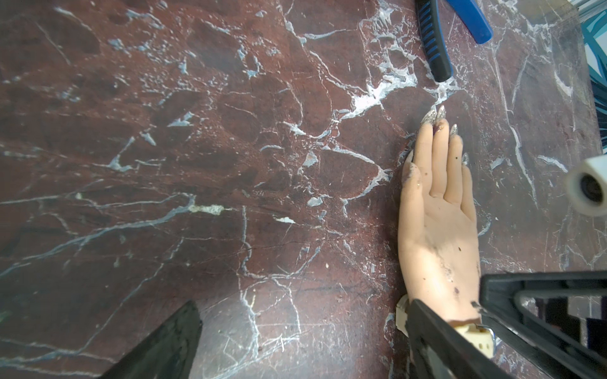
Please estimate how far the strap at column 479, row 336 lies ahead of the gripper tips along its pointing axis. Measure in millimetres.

29 mm

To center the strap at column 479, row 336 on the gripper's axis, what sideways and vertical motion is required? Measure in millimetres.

128 mm right; 70 mm down

